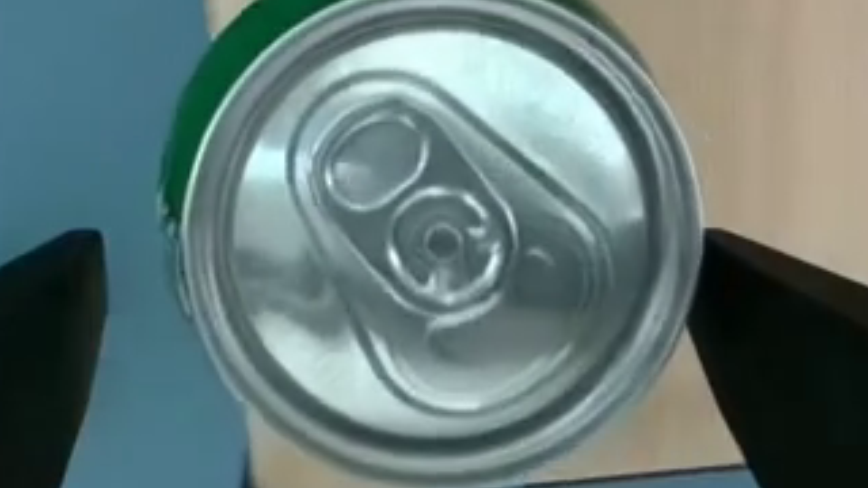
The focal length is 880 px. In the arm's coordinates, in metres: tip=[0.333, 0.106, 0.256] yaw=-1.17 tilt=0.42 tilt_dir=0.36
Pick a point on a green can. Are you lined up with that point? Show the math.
Green can: at (443, 258)
Going straight down, the gripper lands at: (397, 271)
Gap right in the picture ≈ 0.004 m
Gap up in the picture ≈ 0.003 m
Picture right, in the arm's axes = (cos(yaw), sin(yaw)) = (cos(-1.17), sin(-1.17)) = (0.390, -0.921)
Picture up, in the arm's axes = (-sin(yaw), cos(yaw)) = (0.921, 0.390)
Move = gap right × picture right + gap up × picture up = 0.004 × (0.390, -0.921) + 0.003 × (0.921, 0.390) = (0.004, -0.003) m
Target = tip + move = (0.333, 0.106) + (0.004, -0.003) = (0.337, 0.103) m
Length of the move = √(0.004² + (-0.003)²) = 0.005 m
Lined up (within 0.02 m)? 0.005 < 0.02, so yes
